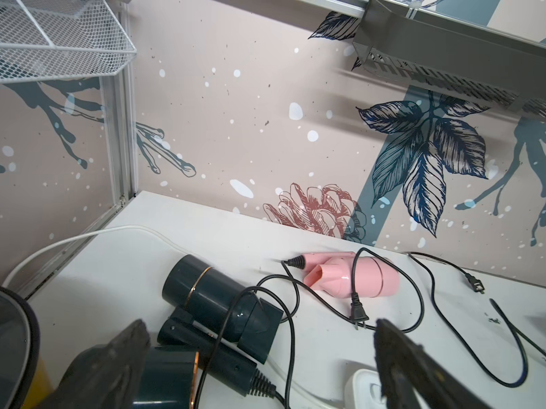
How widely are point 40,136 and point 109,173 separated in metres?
0.178

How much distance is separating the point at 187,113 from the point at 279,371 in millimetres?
456

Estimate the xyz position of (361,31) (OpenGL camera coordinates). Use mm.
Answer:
(134, 248, -356)

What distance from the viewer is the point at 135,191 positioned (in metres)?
0.538

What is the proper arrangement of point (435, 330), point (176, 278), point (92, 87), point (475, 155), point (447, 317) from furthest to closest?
point (475, 155) → point (447, 317) → point (435, 330) → point (92, 87) → point (176, 278)

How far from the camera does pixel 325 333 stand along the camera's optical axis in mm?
363

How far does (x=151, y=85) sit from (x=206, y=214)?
10.64 inches

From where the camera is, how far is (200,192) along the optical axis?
55.4 cm

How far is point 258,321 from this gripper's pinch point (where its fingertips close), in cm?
21.7

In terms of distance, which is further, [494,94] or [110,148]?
[110,148]

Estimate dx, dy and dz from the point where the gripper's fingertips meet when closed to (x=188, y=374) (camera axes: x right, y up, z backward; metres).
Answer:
(-0.071, -0.095, -0.110)

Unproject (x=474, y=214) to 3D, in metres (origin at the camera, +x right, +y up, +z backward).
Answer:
(0.479, -0.021, -0.583)

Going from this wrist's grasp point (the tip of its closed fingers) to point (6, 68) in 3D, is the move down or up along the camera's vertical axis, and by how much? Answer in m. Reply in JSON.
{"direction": "up", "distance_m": 0.165}

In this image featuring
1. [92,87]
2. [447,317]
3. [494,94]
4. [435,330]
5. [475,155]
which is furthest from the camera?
[475,155]

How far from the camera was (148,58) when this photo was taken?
0.419 metres

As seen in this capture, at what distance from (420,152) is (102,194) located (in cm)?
69.3

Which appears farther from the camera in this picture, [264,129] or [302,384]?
[264,129]

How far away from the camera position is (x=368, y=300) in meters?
0.441

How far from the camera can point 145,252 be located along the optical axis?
1.265 feet

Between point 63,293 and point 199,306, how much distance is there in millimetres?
191

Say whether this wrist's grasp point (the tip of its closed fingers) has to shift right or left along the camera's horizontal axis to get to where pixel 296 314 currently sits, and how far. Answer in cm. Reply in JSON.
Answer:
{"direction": "right", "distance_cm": 4.2}

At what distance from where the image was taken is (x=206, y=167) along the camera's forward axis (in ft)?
1.724

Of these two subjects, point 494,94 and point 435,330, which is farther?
point 435,330

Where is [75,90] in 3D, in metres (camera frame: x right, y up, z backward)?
(-0.325, 0.176, -0.353)

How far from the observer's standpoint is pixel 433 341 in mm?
405

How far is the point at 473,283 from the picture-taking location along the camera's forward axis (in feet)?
1.777

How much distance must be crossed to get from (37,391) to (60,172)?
0.328 m
